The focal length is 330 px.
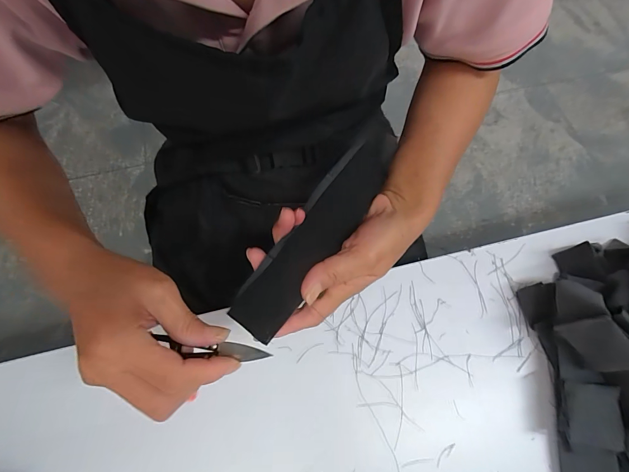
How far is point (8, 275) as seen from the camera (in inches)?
45.43

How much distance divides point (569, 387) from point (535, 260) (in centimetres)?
14.4

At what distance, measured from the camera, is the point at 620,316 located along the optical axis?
0.290 meters

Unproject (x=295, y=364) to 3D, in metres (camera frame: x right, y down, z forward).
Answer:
(-0.020, 0.132, 0.340)

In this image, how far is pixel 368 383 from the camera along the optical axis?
1.093 feet

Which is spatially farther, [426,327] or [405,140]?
[426,327]

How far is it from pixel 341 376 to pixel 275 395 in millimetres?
69

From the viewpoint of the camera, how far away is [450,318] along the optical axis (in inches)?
14.10

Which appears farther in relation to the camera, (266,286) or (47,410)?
(47,410)

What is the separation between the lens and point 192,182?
0.398 meters

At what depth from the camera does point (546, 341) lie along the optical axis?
0.339 metres

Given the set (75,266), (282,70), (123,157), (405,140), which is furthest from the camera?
(123,157)

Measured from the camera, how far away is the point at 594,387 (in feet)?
0.977

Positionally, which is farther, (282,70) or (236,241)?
(236,241)

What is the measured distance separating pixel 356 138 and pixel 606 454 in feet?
1.177

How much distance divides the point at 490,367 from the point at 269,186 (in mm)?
300

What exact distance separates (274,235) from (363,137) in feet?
0.410

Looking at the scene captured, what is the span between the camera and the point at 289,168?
1.176ft

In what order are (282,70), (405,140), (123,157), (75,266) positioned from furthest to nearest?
(123,157), (405,140), (75,266), (282,70)

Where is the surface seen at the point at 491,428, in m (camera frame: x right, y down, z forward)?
(0.171, 0.185, 0.320)

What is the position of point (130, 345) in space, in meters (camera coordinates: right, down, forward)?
(-0.098, 0.058, 0.177)

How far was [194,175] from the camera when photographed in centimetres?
39.3

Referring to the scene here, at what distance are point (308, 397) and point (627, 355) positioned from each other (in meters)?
0.281
